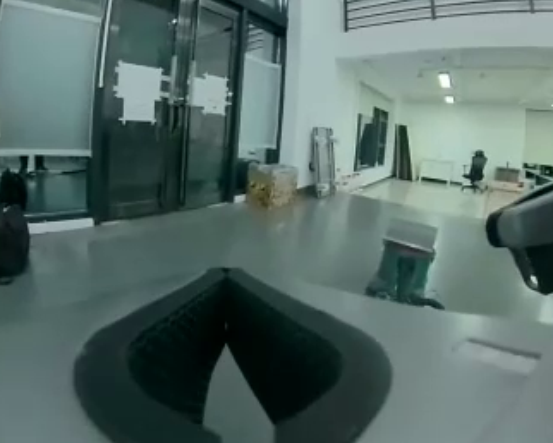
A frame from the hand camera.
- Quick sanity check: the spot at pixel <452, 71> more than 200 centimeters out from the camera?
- Yes
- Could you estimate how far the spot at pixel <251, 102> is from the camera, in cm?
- ~304.5 centimeters
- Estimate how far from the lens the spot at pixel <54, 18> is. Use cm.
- ~110.3 centimeters
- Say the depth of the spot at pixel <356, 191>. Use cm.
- ~490.8 centimeters
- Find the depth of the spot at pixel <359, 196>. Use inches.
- ~165.3 inches
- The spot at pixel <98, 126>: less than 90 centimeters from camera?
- No
